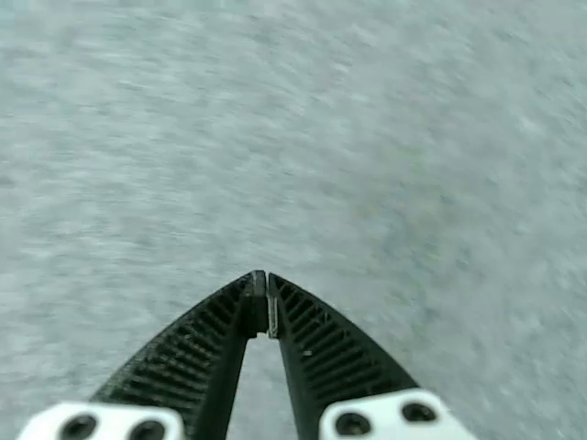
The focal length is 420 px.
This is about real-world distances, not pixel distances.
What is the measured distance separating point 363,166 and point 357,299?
8.4 centimetres

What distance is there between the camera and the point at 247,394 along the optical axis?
0.782 ft

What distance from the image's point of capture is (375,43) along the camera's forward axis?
0.279 meters

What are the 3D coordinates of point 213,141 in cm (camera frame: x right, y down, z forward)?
(-4.3, -4.7, 25.9)

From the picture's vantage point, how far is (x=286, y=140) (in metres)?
0.263

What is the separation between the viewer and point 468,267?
263mm

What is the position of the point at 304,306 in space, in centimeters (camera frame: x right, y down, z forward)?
(0.6, 2.5, 11.6)

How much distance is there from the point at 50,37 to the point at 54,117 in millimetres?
52

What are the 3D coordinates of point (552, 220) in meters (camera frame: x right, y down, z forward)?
(0.178, 0.003, 0.275)

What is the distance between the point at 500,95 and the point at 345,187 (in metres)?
0.127

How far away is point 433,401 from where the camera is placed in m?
0.076

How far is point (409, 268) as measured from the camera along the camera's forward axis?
0.259 metres

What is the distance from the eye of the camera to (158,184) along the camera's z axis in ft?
0.827

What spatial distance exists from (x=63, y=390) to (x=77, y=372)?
0.011m

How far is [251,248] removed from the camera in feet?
0.823

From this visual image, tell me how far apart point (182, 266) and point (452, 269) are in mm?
166

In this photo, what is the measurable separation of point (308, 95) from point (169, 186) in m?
0.106

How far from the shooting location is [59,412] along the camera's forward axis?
74mm
